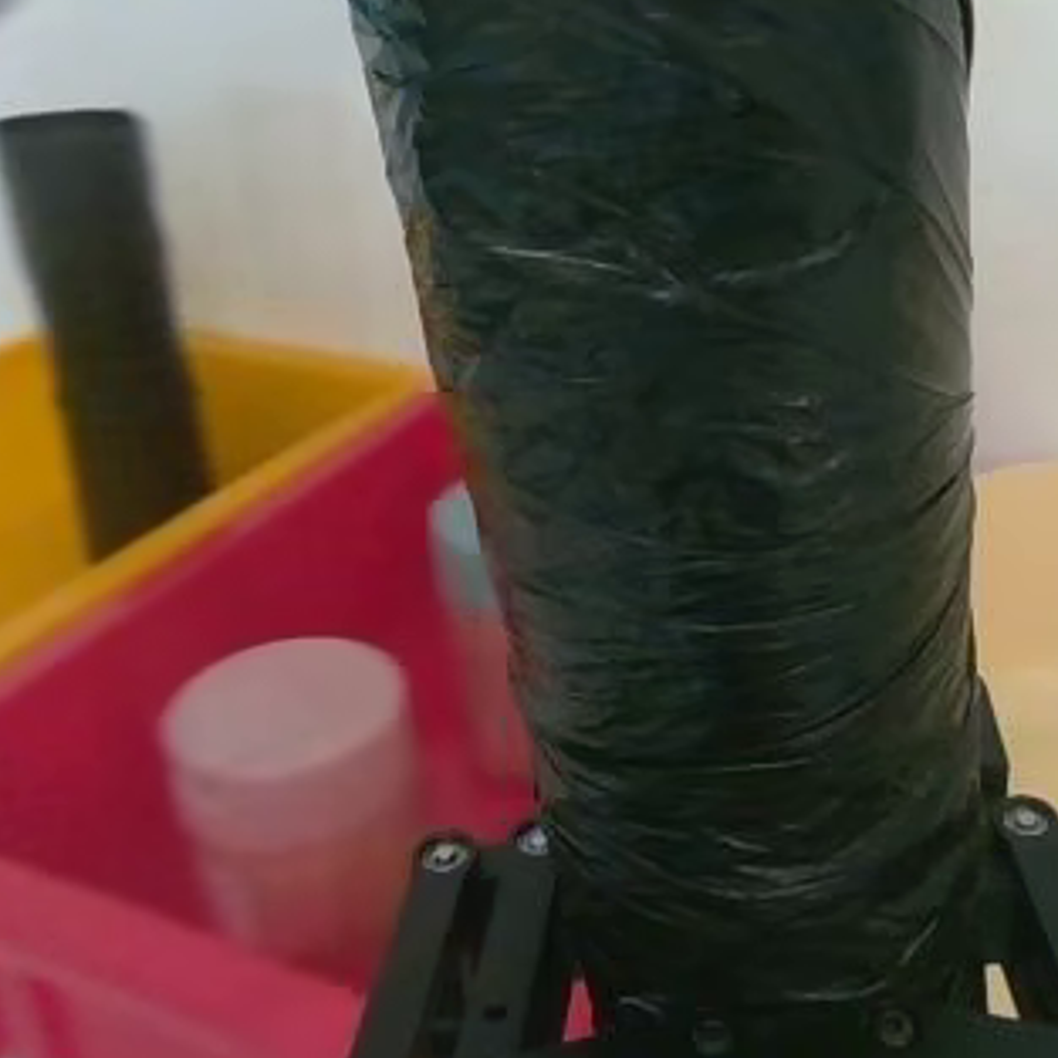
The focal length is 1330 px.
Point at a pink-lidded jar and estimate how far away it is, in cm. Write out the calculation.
Pixel: (292, 748)
Edge pixels: (180, 815), (413, 805)
Span in pixels = √((413 − 180)² + (815 − 805)²) = 233 px
Actual span ≈ 4.7 cm
Distance = focal length × actual span ÷ span in pixels = 1330 × 4.7 ÷ 233 = 26.8 cm
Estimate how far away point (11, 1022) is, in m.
0.28
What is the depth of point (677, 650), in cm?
10.6
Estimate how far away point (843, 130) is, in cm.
8.9
